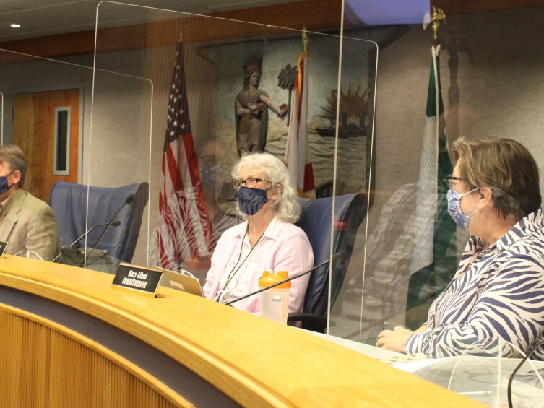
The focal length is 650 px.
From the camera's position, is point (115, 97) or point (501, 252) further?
point (115, 97)

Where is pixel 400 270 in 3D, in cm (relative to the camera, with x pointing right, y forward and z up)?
(28, 140, -14)

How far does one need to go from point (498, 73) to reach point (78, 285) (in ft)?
3.36

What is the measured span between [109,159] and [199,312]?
110 centimetres

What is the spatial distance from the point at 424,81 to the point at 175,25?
3.44ft

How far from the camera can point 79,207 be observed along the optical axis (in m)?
2.65

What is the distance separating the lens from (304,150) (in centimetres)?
234

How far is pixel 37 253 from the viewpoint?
269 centimetres

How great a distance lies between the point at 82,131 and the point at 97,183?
197 mm

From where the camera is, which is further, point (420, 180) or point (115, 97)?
point (115, 97)

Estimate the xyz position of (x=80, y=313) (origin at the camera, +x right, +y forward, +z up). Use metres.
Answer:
(-0.41, 1.41, -0.24)

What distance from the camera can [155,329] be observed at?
3.49ft

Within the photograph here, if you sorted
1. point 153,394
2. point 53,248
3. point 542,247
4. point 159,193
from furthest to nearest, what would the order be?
point 53,248 → point 159,193 → point 542,247 → point 153,394

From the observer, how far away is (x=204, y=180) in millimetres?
2142

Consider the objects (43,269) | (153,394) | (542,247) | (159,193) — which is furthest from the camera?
(159,193)

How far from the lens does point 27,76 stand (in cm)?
319

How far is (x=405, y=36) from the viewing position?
1.33 meters

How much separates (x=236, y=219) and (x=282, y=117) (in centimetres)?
39

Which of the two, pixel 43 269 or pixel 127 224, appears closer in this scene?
pixel 43 269

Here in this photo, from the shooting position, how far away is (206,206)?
2168 millimetres

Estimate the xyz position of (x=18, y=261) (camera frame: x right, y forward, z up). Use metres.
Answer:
(-0.80, 2.04, -0.18)

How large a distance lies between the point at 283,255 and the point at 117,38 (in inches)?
36.3

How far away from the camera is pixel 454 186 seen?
1.31 metres
